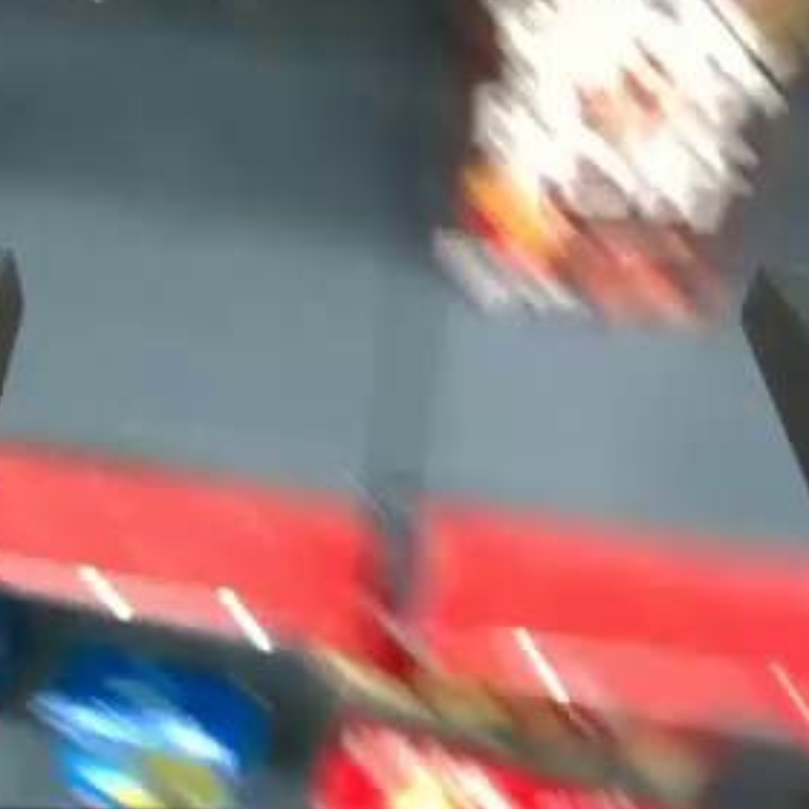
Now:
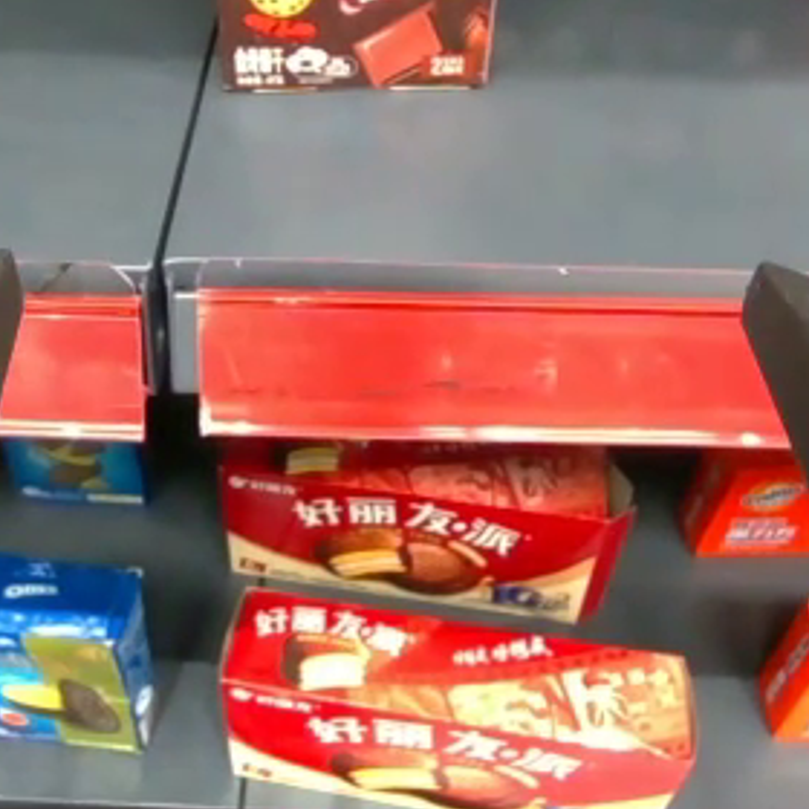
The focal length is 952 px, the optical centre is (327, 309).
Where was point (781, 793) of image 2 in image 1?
out of view
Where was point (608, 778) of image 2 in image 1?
out of view
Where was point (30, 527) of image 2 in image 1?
hidden
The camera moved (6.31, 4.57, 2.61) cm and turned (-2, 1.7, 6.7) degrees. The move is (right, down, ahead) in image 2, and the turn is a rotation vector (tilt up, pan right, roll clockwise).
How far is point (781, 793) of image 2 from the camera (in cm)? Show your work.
Match in image 1: out of view, so can't triangulate
Depth by eye ≈ 54.8 cm
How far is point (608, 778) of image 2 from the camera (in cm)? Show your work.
Match in image 1: out of view, so can't triangulate
Depth by eye ≈ 43.3 cm
